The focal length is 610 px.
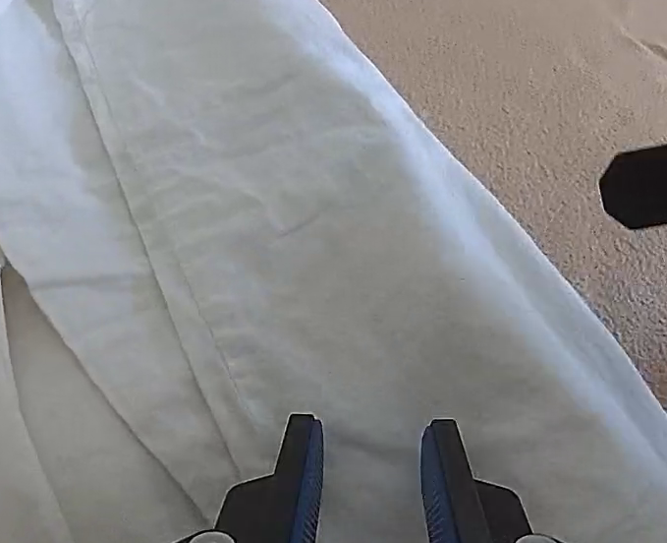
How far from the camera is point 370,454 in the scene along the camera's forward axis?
126mm

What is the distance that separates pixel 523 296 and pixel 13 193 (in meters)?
0.14

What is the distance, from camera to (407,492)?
0.398ft

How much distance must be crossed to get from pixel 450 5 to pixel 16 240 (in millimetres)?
213

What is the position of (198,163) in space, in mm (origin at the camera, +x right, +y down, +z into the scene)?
(-38, -30, 166)

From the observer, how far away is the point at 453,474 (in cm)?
10.3

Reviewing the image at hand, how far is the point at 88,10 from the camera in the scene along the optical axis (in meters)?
0.21

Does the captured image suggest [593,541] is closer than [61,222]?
Yes

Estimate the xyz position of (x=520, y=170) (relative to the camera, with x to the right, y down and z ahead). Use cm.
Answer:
(6.3, -3.4, 19.6)

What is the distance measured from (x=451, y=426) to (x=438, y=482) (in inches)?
0.64

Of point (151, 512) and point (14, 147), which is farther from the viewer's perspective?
point (14, 147)

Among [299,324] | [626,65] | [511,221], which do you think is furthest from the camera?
[626,65]

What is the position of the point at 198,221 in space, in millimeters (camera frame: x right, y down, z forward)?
(-35, -13, 155)

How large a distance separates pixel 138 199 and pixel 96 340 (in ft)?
0.15

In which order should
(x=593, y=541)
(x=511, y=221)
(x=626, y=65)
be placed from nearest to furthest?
1. (x=593, y=541)
2. (x=511, y=221)
3. (x=626, y=65)

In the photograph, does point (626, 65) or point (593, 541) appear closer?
point (593, 541)

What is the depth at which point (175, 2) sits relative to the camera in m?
0.21

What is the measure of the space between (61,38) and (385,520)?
0.634ft

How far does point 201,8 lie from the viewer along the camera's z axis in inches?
8.08

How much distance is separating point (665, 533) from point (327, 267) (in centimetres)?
10.3

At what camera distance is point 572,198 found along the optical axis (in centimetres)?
19.3

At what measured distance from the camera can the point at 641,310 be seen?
0.17 m

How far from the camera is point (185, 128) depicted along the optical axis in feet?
0.57
